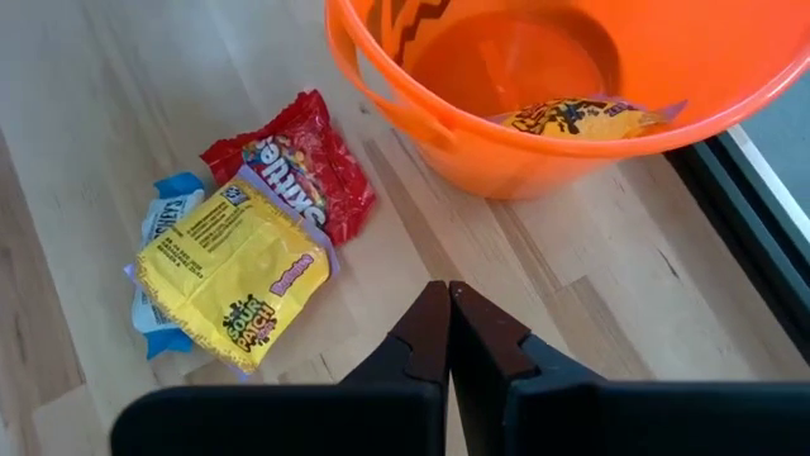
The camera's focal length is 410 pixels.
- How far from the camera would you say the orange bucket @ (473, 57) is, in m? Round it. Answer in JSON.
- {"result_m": 0.23}
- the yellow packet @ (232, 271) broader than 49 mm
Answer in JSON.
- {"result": true}
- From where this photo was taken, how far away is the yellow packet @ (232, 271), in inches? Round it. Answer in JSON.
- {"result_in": 7}
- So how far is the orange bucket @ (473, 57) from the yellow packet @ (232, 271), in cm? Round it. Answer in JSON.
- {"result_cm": 17}
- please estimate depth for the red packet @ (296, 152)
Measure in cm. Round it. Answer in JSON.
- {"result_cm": 21}
